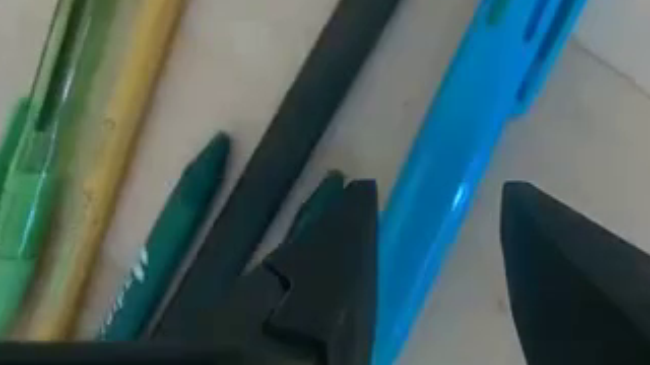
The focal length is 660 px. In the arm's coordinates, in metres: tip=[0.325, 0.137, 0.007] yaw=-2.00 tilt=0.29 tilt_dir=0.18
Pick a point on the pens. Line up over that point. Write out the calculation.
Pens: at (498, 90)
Going straight down, the gripper lands at: (446, 188)
Offset right in the picture ≈ 0.010 m
Offset up in the picture ≈ 0.018 m
Picture right, in the arm's axes = (cos(yaw), sin(yaw)) = (cos(-2.00), sin(-2.00)) = (-0.416, -0.909)
Picture up, in the arm's axes = (-sin(yaw), cos(yaw)) = (0.909, -0.416)
Move = offset right × picture right + offset up × picture up = 0.010 × (-0.416, -0.909) + 0.018 × (0.909, -0.416) = (0.012, -0.017) m
New position = tip + move = (0.325, 0.137) + (0.012, -0.017) = (0.337, 0.120) m
Length of the move = √(0.012² + (-0.017)²) = 0.021 m
Lined up before the move (within 0.02 m)? 0.021 ≥ 0.02, so no
